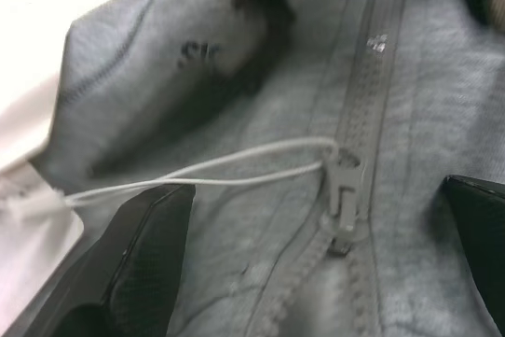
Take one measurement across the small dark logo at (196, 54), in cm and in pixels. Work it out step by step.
Real size ≈ 1.2 cm
Edges: (181, 54), (216, 54)
Size in the image = 216 - 181 = 35 px
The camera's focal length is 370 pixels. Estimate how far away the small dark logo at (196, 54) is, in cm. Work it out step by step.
Depth = focal length · real size / size in the image = 370 · 1.2 / 35 = 12.7 cm
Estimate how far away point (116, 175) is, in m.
0.109
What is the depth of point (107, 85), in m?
0.127
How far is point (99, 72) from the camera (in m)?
0.127
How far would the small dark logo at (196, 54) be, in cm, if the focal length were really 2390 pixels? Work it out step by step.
Depth = focal length · real size / size in the image = 2390 · 1.2 / 35 = 81.9 cm
